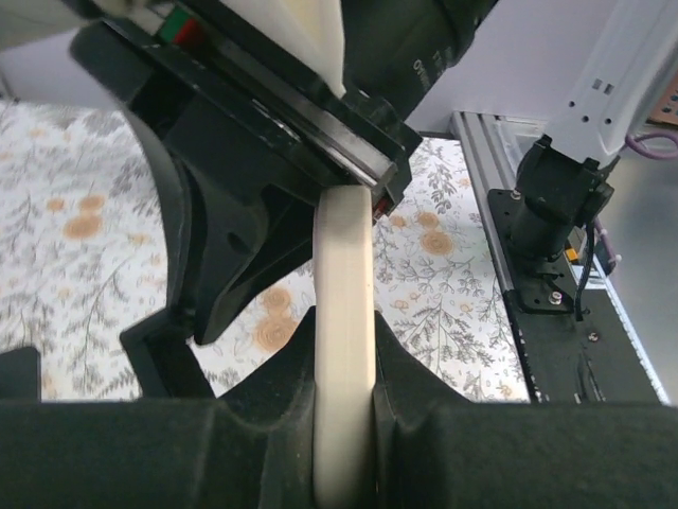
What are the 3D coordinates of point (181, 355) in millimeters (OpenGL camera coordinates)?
(-58, -38, -171)

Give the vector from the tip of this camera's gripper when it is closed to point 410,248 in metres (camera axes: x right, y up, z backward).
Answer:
(0.081, 0.027, -0.384)

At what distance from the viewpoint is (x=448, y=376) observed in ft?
1.376

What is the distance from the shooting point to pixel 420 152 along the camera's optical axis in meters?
0.674

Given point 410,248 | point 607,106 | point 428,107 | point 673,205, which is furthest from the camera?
point 428,107

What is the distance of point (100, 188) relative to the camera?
1.861 ft

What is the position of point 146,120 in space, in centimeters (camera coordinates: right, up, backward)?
(-4.1, 2.9, -9.9)

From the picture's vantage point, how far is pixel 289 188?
10.0 cm

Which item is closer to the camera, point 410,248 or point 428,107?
point 410,248

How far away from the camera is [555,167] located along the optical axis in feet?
1.419

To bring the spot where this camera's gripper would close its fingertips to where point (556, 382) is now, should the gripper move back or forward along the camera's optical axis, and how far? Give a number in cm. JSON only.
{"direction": "forward", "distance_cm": 27.1}

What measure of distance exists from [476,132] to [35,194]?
0.620m

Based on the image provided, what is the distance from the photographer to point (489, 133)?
2.372ft

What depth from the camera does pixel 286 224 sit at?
0.158m

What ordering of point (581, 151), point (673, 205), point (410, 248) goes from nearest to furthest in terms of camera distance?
point (581, 151), point (410, 248), point (673, 205)

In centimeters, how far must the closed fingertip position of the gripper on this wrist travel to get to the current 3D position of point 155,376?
7.3

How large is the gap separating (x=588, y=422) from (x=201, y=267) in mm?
134

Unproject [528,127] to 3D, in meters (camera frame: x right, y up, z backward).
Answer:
(0.314, 0.210, -0.744)

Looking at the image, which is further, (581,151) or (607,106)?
(581,151)

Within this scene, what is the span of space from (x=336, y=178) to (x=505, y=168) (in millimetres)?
613

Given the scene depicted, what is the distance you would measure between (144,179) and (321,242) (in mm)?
550

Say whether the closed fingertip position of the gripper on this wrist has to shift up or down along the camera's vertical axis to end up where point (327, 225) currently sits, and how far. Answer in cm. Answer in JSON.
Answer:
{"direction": "up", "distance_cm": 2.7}

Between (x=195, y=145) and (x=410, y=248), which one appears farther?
(x=410, y=248)

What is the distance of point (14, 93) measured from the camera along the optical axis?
0.748m

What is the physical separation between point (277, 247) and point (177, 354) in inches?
2.15

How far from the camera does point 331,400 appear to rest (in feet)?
0.276

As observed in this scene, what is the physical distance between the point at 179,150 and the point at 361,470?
0.071 meters
